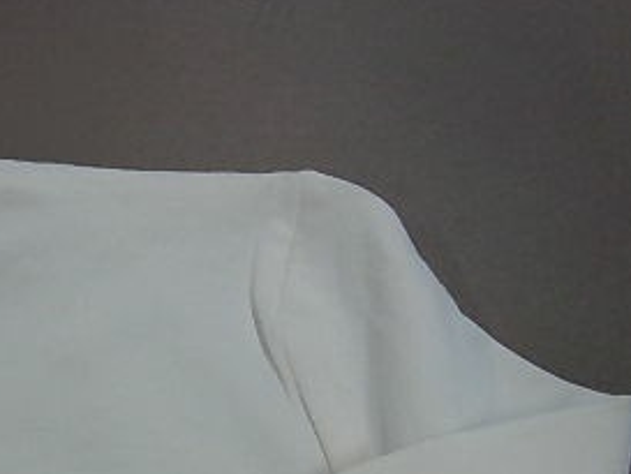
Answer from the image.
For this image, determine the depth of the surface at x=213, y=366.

roughly 31.6 centimeters

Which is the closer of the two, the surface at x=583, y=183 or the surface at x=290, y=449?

the surface at x=290, y=449

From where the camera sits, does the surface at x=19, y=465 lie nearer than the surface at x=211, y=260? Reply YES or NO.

YES

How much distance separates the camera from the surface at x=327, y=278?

roughly 34.0 centimeters

